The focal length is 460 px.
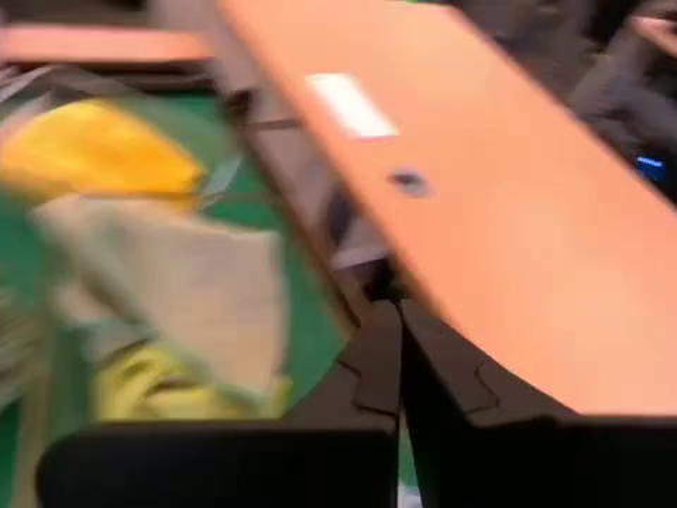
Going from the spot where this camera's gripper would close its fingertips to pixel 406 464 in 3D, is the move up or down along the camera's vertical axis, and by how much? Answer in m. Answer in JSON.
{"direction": "down", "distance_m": 0.195}

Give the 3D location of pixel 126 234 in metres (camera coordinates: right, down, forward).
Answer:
(-0.166, -0.015, 0.360)

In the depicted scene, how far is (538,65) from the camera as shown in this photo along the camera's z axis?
311.6 centimetres

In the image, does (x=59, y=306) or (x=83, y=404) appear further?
(x=83, y=404)

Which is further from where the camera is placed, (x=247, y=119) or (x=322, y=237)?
(x=247, y=119)

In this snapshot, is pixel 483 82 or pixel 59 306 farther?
pixel 483 82

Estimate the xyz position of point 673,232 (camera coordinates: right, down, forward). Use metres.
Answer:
(0.682, -0.044, 0.905)

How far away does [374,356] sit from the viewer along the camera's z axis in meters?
0.08

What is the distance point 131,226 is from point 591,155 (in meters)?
0.99

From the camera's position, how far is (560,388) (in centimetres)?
55.7

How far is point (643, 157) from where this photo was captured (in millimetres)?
2384

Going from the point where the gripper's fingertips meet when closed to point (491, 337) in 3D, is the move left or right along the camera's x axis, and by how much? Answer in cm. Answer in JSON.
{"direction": "right", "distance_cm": 18.2}

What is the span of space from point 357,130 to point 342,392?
2.492 feet

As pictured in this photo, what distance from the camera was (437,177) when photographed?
0.77 m

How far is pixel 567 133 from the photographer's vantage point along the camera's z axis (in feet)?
3.41

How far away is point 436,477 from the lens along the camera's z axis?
0.242 feet

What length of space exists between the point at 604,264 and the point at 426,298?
0.38 meters

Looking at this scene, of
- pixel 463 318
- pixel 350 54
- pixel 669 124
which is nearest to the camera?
pixel 463 318

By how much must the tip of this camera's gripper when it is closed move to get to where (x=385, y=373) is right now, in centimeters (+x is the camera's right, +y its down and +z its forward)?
(-0.6, -0.1, -3.9)

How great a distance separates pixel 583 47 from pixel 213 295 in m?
3.32

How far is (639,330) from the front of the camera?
0.68 metres

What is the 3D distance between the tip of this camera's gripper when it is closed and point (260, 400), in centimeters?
32.0

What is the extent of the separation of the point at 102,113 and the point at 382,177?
0.40 metres

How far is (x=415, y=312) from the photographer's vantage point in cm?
9.6

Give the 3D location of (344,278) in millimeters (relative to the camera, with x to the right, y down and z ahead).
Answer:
(8, 31, 578)

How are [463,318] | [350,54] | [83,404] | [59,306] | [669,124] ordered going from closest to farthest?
[59,306]
[83,404]
[463,318]
[350,54]
[669,124]

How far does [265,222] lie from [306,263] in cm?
8.1
